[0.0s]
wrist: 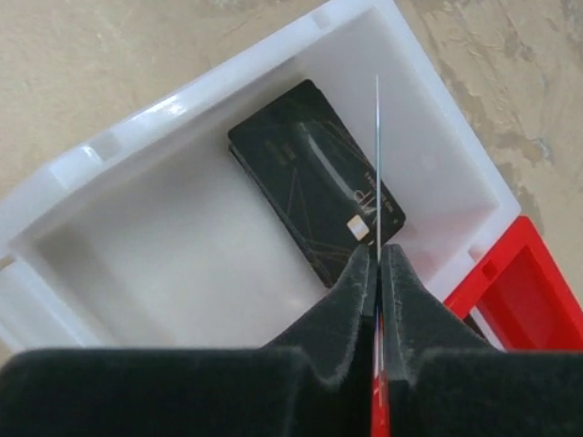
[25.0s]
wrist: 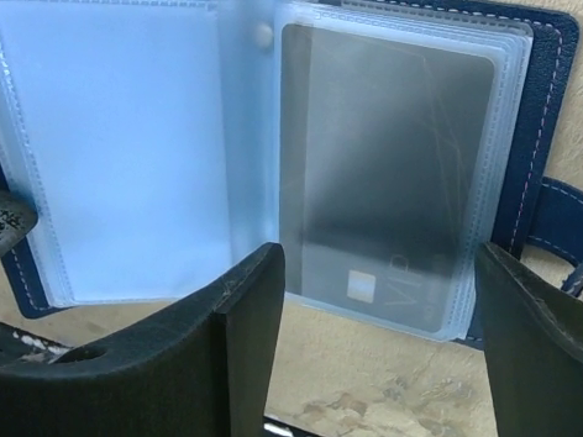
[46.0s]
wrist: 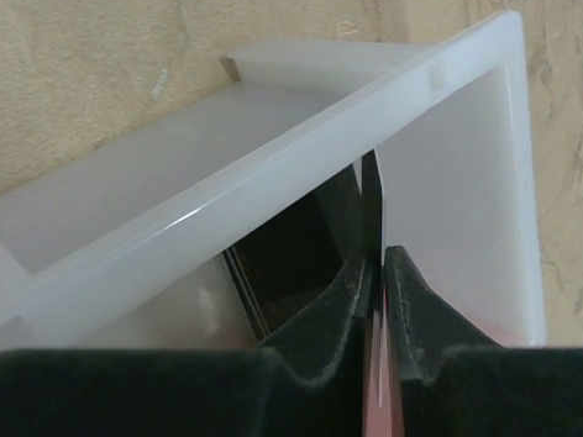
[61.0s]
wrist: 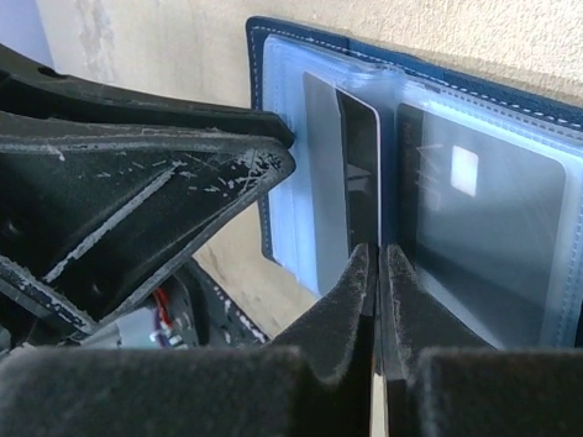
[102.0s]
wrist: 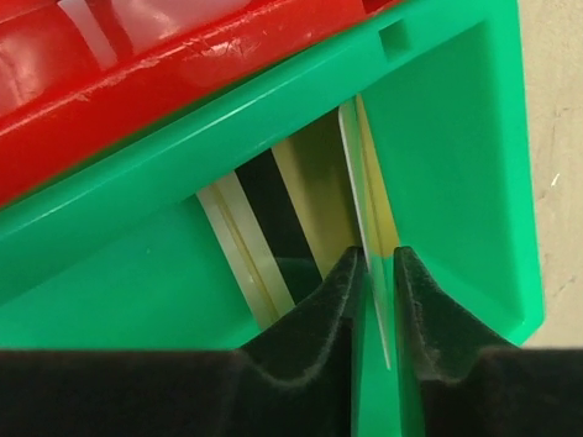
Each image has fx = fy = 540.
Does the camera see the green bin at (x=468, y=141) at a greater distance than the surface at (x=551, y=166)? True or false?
false

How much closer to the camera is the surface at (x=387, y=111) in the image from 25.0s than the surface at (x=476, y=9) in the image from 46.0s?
3.8 inches

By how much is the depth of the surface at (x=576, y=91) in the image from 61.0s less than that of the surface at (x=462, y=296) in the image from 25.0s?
2.2 inches

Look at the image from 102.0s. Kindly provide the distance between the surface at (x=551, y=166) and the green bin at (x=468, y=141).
6.6 inches

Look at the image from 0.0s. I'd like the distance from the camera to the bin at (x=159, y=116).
6.9 inches

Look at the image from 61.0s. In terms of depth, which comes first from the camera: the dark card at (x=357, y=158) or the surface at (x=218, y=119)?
the dark card at (x=357, y=158)

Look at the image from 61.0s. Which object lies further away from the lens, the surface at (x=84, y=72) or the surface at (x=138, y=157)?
the surface at (x=84, y=72)

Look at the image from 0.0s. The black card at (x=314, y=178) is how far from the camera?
10.3 inches

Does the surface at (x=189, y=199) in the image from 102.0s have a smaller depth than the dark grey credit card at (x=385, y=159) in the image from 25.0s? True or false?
false

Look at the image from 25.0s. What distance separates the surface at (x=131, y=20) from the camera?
5.4 inches

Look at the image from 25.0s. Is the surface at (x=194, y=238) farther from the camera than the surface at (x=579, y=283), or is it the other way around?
the surface at (x=194, y=238)

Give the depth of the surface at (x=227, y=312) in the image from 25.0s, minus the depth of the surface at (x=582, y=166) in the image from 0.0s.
-10.2 inches

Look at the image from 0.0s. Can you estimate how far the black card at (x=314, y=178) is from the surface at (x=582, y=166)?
8.7 inches

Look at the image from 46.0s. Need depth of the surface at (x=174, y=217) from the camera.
3.3 inches

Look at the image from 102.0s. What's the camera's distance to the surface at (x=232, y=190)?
6.5 inches

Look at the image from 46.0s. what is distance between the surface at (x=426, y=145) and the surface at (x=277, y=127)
2.1 inches

